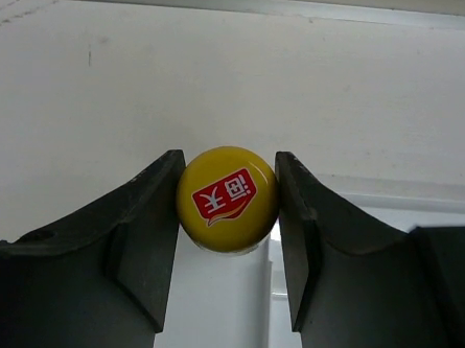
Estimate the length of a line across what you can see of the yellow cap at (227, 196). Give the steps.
Real size ≈ 3.3 cm
Edges: (227, 146), (227, 251)
Apparent size = 251 - 146 = 105 px
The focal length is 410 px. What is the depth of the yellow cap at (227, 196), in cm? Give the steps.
Depth = focal length · real size / apparent size = 410 · 3.3 / 105 = 12.9 cm
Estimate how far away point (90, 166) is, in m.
0.363
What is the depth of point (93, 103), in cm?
38.4
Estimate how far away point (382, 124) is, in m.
0.396
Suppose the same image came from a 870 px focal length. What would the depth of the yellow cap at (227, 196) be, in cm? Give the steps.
Depth = focal length · real size / apparent size = 870 · 3.3 / 105 = 27.3 cm
